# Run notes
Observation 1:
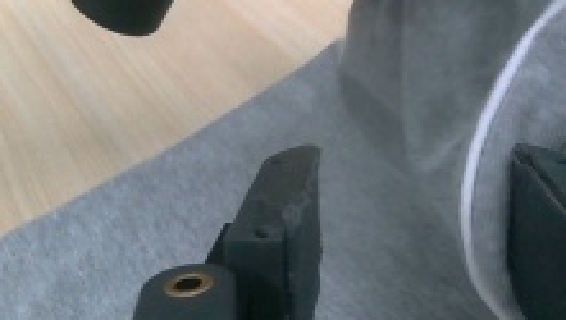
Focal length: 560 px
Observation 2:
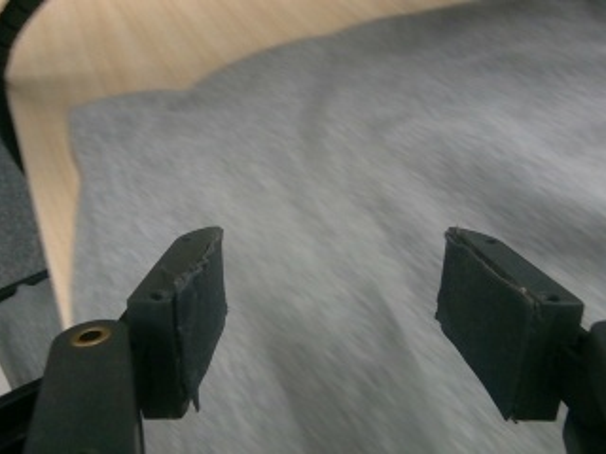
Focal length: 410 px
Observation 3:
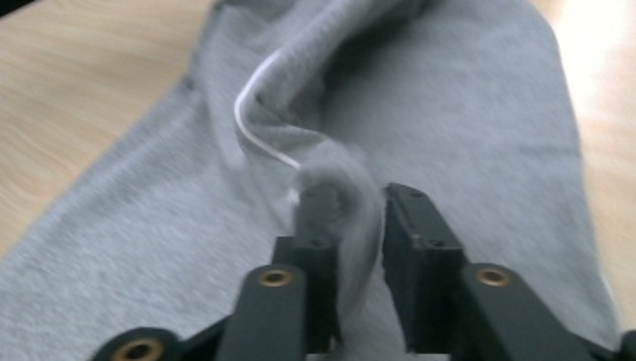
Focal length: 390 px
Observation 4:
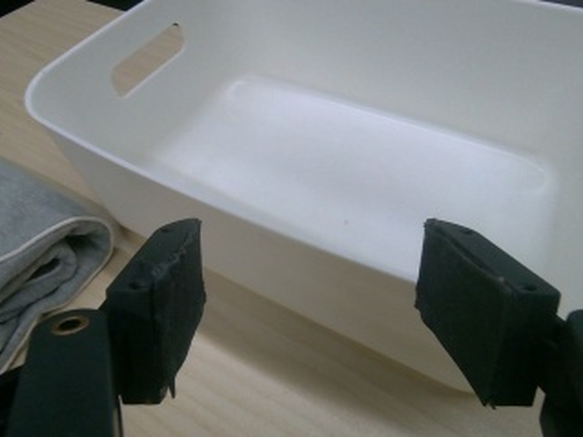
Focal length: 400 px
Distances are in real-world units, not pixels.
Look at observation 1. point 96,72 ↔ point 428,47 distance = 171 millimeters
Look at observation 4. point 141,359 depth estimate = 68 millimeters
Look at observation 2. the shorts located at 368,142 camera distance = 186 millimeters
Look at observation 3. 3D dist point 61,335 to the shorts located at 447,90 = 221 millimeters
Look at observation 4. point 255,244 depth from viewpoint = 161 millimeters
